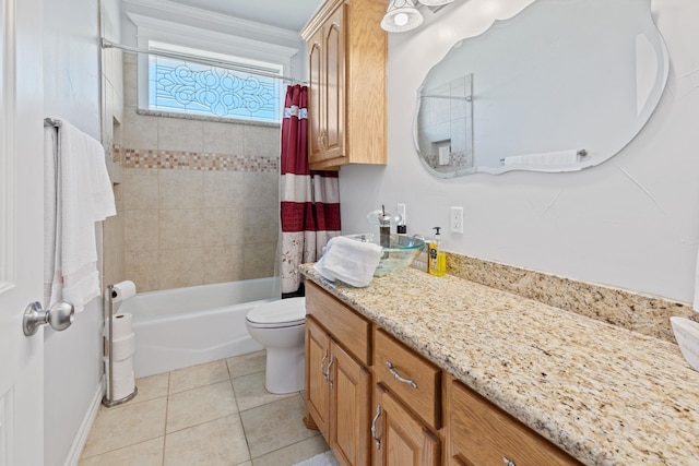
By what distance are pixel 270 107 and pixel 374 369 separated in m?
2.78

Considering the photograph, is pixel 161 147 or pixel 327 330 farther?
pixel 161 147

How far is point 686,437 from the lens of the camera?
0.46m

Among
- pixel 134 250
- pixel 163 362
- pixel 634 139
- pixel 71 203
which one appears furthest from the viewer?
pixel 134 250

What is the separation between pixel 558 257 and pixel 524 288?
16 centimetres

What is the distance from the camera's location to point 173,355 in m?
2.18

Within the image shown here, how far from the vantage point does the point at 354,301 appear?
108 cm

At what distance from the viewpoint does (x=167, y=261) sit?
2.75 meters

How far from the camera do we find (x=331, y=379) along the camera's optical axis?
1.29 meters

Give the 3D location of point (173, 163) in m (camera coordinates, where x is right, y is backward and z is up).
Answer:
(-1.48, -2.73, 0.59)

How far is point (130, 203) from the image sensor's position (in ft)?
8.55

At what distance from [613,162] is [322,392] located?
1.33 metres

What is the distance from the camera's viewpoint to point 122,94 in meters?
2.47

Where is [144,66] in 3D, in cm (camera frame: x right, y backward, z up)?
(-163, -258, 133)

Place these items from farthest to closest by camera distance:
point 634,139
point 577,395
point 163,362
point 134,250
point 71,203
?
point 134,250
point 163,362
point 71,203
point 634,139
point 577,395

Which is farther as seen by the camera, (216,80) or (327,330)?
(216,80)

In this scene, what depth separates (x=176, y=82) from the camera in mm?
2738

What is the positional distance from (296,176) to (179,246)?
4.15 feet

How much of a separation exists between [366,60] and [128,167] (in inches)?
80.9

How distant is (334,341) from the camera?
1.27m

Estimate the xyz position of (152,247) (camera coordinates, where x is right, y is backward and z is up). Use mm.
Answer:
(-1636, -2689, -118)

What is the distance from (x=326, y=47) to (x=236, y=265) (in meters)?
2.01

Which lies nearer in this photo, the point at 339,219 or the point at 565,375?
the point at 565,375
